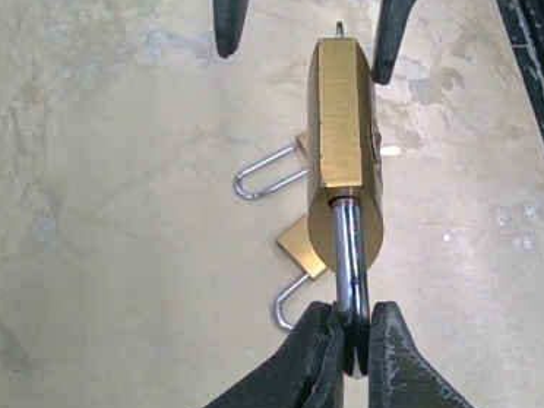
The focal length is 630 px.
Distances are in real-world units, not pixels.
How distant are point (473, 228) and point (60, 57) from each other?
31.7cm

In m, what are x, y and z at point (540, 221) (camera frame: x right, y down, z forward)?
(0.194, 0.013, 0.430)

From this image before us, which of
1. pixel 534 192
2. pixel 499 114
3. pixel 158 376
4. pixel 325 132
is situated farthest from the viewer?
pixel 499 114

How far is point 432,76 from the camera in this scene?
483 mm

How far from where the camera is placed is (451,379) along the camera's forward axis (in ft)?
1.255

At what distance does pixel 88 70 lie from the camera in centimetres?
47.8

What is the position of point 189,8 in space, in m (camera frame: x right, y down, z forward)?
(-0.061, -0.151, 0.506)

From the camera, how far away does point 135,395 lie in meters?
0.381

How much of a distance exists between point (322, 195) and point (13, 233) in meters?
0.338

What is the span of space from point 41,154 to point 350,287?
1.192 feet

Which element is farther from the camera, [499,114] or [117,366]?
[499,114]

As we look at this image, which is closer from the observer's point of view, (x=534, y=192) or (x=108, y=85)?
(x=534, y=192)

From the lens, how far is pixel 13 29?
49.3cm

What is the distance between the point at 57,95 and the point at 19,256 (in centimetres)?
11.8

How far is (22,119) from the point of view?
0.460 m

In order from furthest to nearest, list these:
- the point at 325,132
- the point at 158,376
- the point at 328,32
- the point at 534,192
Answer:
the point at 328,32, the point at 534,192, the point at 158,376, the point at 325,132

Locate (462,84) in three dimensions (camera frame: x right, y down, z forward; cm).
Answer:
(15.1, -9.5, 48.1)

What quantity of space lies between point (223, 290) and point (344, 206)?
288 millimetres

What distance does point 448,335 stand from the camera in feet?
1.294

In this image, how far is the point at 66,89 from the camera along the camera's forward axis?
471 mm

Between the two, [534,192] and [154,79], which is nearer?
[534,192]

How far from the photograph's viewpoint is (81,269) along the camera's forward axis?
41.4 centimetres

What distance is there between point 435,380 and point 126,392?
1.051 feet
